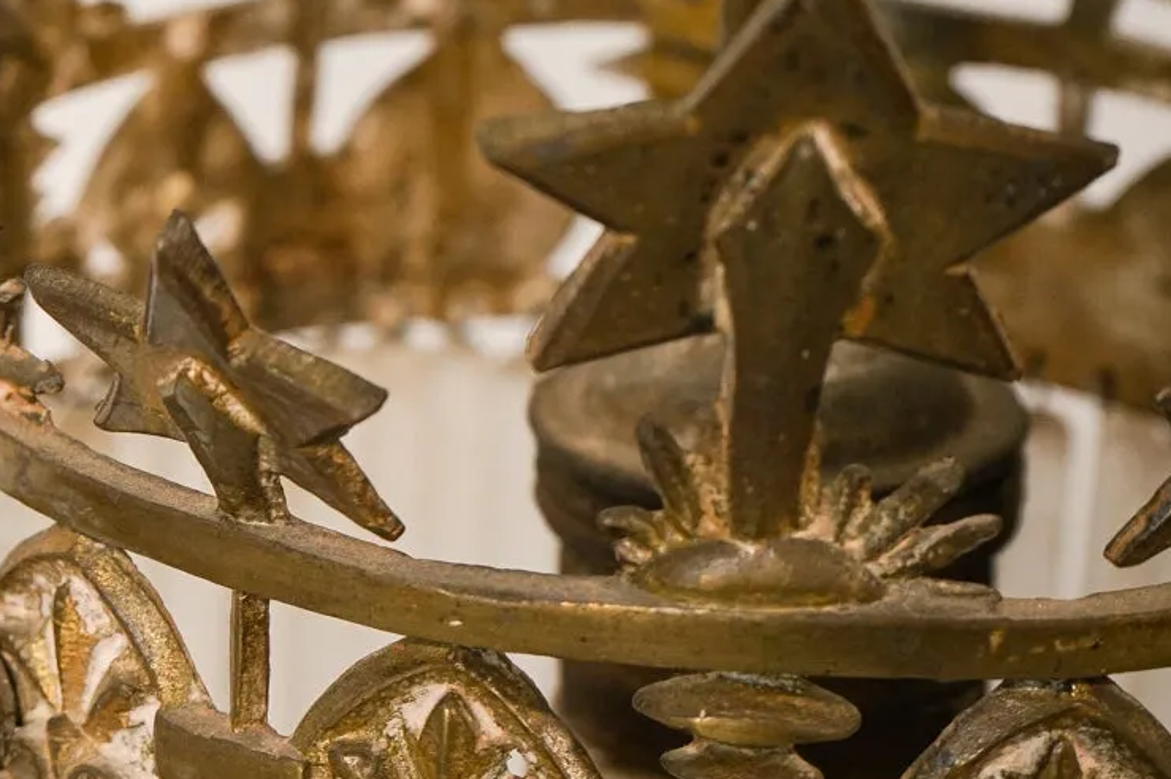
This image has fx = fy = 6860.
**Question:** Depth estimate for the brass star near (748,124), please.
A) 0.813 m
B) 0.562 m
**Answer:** B

